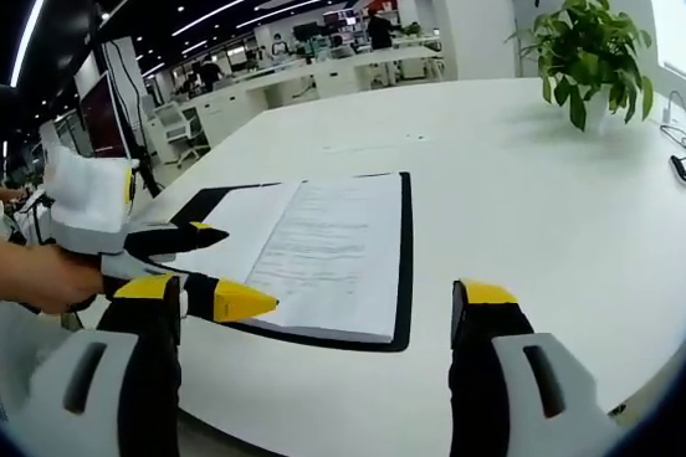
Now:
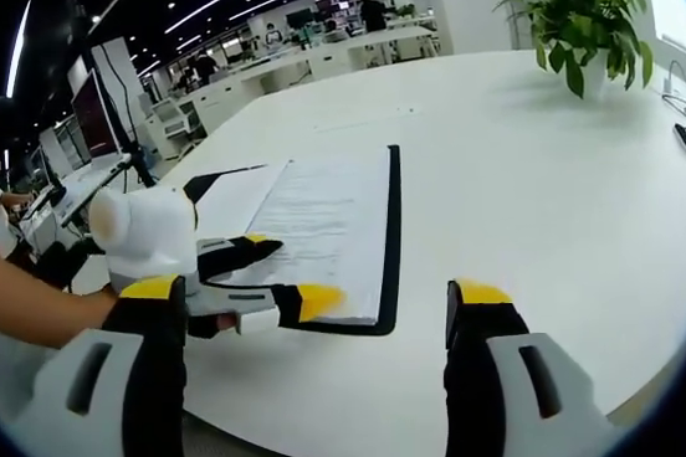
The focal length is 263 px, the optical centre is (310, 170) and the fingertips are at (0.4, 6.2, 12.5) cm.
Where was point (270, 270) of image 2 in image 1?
[289, 289]
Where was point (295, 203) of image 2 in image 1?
[311, 224]
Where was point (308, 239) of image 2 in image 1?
[327, 260]
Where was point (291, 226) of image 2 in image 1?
[309, 247]
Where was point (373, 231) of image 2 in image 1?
[388, 255]
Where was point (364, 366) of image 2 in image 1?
[378, 380]
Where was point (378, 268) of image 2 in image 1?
[393, 290]
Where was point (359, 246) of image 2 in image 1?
[375, 269]
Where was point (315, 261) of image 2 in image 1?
[333, 282]
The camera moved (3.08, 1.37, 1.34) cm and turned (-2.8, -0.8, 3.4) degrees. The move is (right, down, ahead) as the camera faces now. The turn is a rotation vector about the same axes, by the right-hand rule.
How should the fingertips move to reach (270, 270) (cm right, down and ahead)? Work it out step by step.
Match in image 1: (289, 289)
Lens distortion: small
Corrected for the turn = (289, 289) rotated by (2.8, 0.8, -3.4) degrees = (300, 275)
Parallax in x = 300 - 270 = 30 px
Pixels from centre = 300 - 310 = -10 px
Depth = (focal length * move right - pixels from centre * move ahead) / parallax = (263 * 3.08 - (-10) * 1.34) / 30 = (810.04 - (-13.4)) / 30 = 823.44 / 30 = 27.4 cm
Right of the camera: about -4.5 cm
Down from the camera: about 11.0 cm
From the fingertips = (right, down, depth) - fingertips = (-4.5, 11.0, 27.4) - (0.4, 6.2, 12.5) = (-4.9, 4.8, 14.9) cm
Between the fingers? no
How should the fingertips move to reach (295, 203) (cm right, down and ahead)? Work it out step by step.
Match in image 1: (311, 224)
Lens distortion: small
Corrected for the turn = (311, 224) rotated by (2.8, 0.8, -3.4) degrees = (317, 210)
Parallax in x = 317 - 295 = 22 px
Pixels from centre = 317 - 310 = 7 px
Depth = (focal length * move right - pixels from centre * move ahead) / parallax = (263 * 3.08 - 7 * 1.34) / 22 = (810.04 - 9.38) / 22 = 800.66 / 22 = 36.4 cm
Right of the camera = (x - centre x) * depth / focal length = (295 - 310) * 36.4 / 263 = -2.1 cm
Down from the camera = (y - centre y) * depth / focal length = (203 - 170) * 36.4 / 263 = 4.6 cm
From the fingertips = (right, down, depth) - fingertips = (-2.1, 4.6, 36.4) - (0.4, 6.2, 12.5) = (-2.5, -1.6, 23.9) cm
Between the fingers? no
